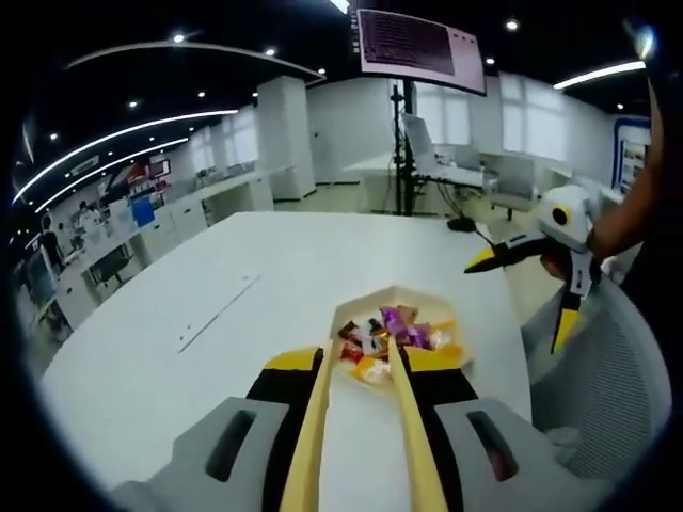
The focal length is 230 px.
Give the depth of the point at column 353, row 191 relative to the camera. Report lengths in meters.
Looks like 4.369 m.
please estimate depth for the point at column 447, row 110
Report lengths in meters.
Close to 3.500 m.
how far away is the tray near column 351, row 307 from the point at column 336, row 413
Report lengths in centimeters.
~18.3 cm
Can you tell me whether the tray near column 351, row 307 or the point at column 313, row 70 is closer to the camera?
Looks like the tray near column 351, row 307.
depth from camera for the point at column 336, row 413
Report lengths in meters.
About 0.230 m.
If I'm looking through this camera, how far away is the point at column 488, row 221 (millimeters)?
It's 2563 mm away.
